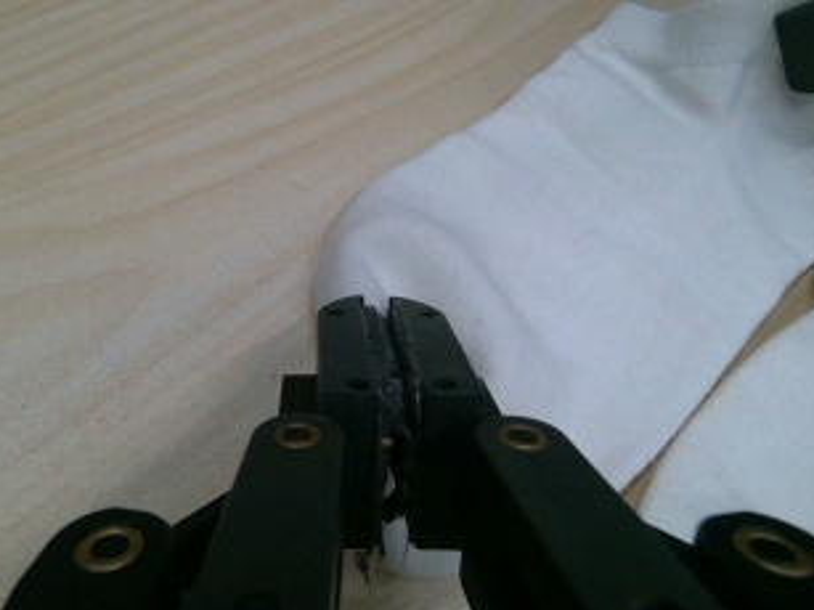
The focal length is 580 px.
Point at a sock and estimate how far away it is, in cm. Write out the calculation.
Position in the image: (608, 224)
Endpoints: (501, 109), (752, 330)
Apparent size = sqrt((752 - 501)^2 + (330 - 109)^2) = 334 px
Actual size: about 8.1 cm
Distance = focal length * actual size / apparent size = 580 * 8.1 / 334 = 14.1 cm
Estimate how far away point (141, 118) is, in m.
0.136
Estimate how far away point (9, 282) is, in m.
0.114
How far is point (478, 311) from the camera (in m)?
0.104
